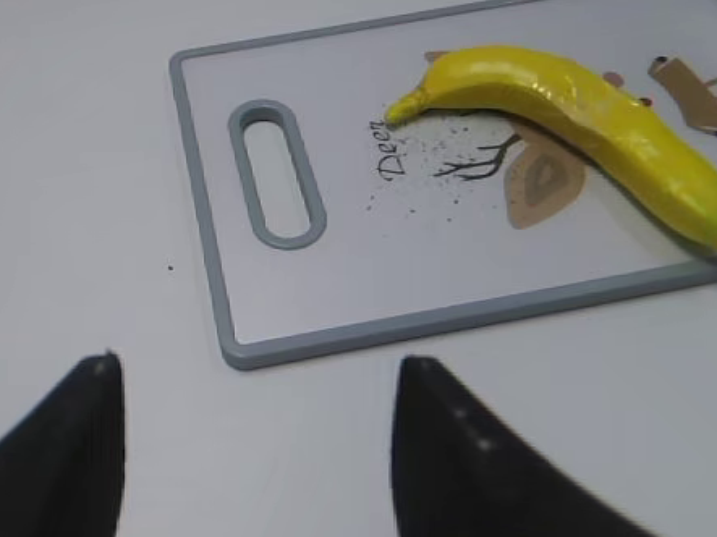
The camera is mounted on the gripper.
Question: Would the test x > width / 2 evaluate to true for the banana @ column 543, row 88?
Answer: yes

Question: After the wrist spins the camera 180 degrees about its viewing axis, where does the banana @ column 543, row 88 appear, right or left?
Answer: left

